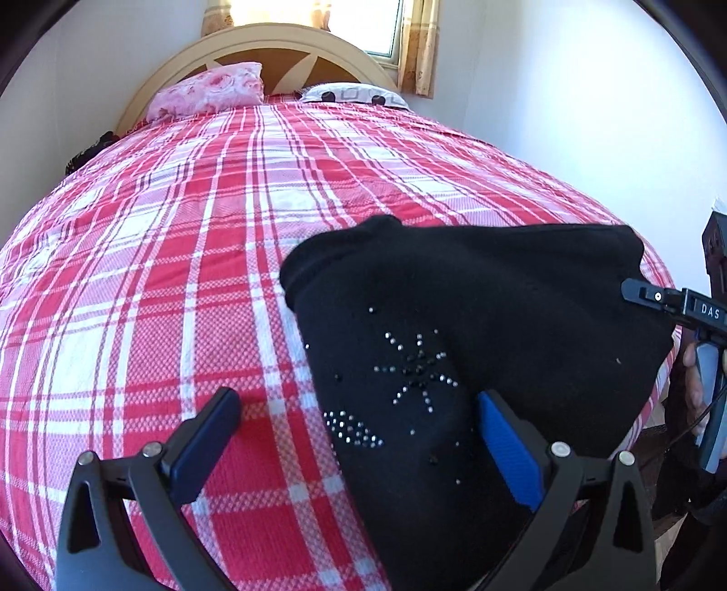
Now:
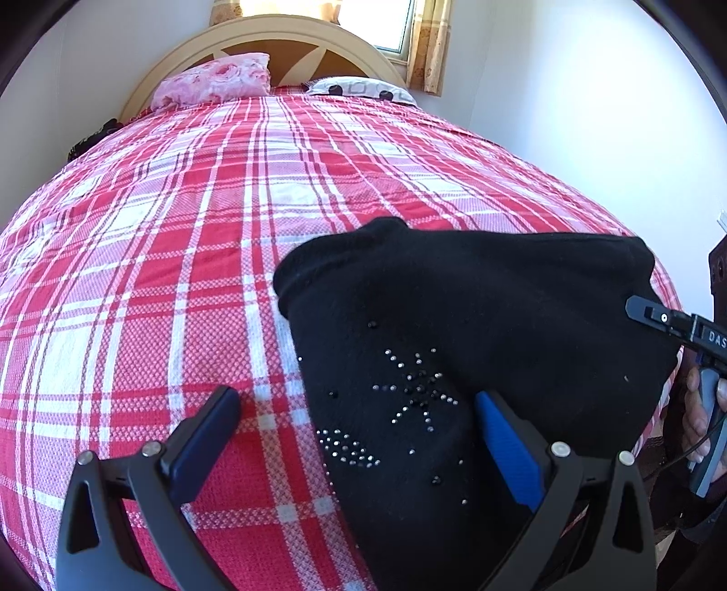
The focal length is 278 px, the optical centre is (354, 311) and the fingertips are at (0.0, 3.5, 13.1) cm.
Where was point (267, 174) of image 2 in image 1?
[267, 182]
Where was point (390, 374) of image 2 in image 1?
[390, 356]
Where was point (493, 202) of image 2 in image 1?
[485, 200]
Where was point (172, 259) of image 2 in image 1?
[180, 262]
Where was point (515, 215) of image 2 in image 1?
[506, 211]
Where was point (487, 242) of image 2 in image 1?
[479, 235]
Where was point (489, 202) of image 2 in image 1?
[481, 200]
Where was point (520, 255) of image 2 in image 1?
[511, 245]
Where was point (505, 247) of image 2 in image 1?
[497, 239]
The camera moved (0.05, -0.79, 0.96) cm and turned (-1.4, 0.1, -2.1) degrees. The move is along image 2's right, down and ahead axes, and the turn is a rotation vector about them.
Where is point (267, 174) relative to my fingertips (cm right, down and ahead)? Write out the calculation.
Same point in image 1: (267, 182)
Lens distortion: too large to triangulate
Depth ≈ 26.4 cm
Right of the camera ≈ -9.4 cm
Down from the camera ≈ -14.8 cm
Offset = (right, down, depth) - fingertips = (-9.4, -14.8, 26.4) - (0.0, 3.5, 13.1) = (-9.4, -18.3, 13.3) cm
Between the fingers? no
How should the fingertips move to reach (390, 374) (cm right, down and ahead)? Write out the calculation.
Same point in image 1: (390, 356)
Lens distortion: small
With the camera's turn undone = (390, 356) rotated by (1.4, -0.1, 2.1) degrees = (388, 350)
Shift in y = 350 - 374 = -24 px
Pixels from centre = 350 - 311 = 39 px
Depth = (focal length * move down - pixels from centre * move ahead) / shift = (278 * (-0.79) - 39 * 0.96) / (-24) = (-219.62 - 37.44) / (-24) = -257.06 / (-24) = 10.7 cm
Right of the camera = (x - centre x) * depth / focal length = (390 - 354) * 10.7 / 278 = 1.4 cm
Down from the camera = (y - centre y) * depth / focal length = (374 - 311) * 10.7 / 278 = 2.4 cm
Offset = (right, down, depth) - fingertips = (1.4, 2.4, 10.7) - (0.0, 3.5, 13.1) = (1.4, -1.1, -2.4) cm
Between the fingers? maybe
